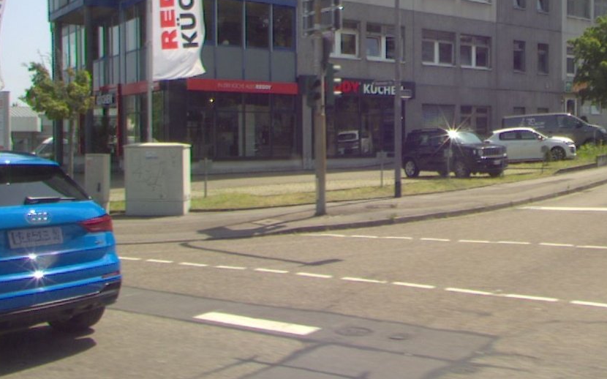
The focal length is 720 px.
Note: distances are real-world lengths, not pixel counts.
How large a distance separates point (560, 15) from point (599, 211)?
1092 inches

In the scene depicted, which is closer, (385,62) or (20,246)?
(20,246)

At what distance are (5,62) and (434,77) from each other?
67.4 ft

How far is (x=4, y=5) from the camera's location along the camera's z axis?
827 inches

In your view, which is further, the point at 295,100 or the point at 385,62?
the point at 385,62

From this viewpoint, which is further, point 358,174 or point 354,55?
point 354,55

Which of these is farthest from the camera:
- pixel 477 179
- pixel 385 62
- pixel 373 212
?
pixel 385 62

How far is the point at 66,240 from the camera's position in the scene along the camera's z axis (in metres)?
5.42

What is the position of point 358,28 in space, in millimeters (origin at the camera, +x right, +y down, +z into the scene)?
(2602, -7188, 33005)

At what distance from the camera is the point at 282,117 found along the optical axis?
112 ft

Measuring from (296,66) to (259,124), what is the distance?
12.1ft

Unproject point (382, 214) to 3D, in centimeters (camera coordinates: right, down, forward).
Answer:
(172, 52, 1541)

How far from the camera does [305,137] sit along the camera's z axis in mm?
31627

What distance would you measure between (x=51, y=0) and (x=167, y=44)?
2223 cm

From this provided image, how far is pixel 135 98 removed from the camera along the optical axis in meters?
33.3

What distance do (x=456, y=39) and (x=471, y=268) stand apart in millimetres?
28533

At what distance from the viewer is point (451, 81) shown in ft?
118

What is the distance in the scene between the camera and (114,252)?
5708mm

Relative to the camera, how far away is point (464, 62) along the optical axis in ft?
120

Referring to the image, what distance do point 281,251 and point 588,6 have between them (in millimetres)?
36820

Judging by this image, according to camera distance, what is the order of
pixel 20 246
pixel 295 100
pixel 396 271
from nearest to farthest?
pixel 20 246
pixel 396 271
pixel 295 100

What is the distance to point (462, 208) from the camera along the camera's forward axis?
643 inches

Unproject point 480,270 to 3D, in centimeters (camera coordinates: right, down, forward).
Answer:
(228, 100, 908)
